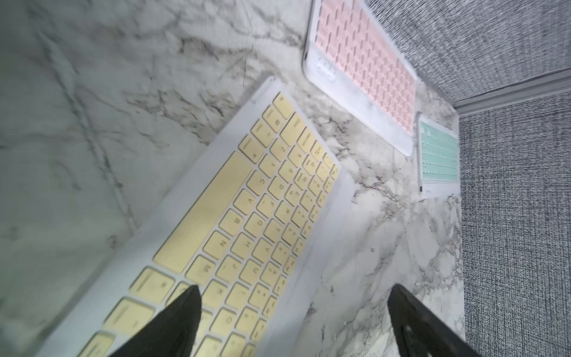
What's the left-right separation from the fingertips to the pale yellow keypad at <153, 284>? Tell me briefly. 0.08 meters left or so.
how far forward must the claw go to be level with the pale yellow keypad at <153, 284>
Tell me briefly. About 0.02 meters along the axis.
The pink keypad at <349, 39>: does the gripper go up or down in its camera picture to point straight at it? Answer in a sentence. Move the hand up.
Align with the pink keypad at <349, 39>: left or right? Answer in a sentence. That's right.
Along the gripper's pointing direction, would the pink keypad at <349, 39> lie beyond a 0.5 meters advance? No.
